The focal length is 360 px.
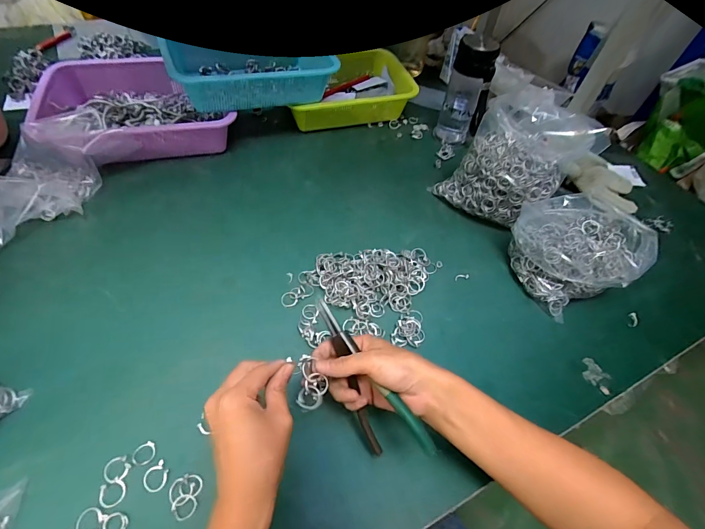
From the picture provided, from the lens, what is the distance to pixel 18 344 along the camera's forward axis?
0.41 m

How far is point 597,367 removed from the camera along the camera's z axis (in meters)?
0.46

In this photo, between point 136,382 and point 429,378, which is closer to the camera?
point 429,378

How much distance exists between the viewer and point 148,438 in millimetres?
376

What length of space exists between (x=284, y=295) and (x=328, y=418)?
16.9 cm

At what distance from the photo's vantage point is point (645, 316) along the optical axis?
0.51m

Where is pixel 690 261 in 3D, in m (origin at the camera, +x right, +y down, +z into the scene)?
(0.543, -0.005, 0.576)

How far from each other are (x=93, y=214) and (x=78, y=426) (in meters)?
0.31

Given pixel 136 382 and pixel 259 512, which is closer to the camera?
pixel 259 512

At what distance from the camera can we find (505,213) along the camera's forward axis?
55.4cm

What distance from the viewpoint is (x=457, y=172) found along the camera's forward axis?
1.940 feet

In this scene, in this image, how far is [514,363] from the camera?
0.48 meters

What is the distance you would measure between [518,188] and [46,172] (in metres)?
0.72

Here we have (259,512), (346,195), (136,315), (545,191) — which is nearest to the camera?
(259,512)

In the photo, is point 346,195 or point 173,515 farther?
point 346,195

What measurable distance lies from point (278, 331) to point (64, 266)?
1.022 ft

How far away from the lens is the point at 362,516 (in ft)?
1.17

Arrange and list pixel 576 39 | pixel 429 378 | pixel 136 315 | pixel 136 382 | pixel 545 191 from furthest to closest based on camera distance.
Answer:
pixel 576 39 > pixel 545 191 > pixel 136 315 > pixel 136 382 > pixel 429 378

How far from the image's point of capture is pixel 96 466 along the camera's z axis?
1.166 ft

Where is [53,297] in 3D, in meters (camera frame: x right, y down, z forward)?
(-0.384, 0.042, 0.461)

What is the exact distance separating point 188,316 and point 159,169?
298mm

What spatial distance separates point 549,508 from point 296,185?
1.761 feet

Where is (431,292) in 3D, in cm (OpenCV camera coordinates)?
(11.1, 3.9, 50.5)
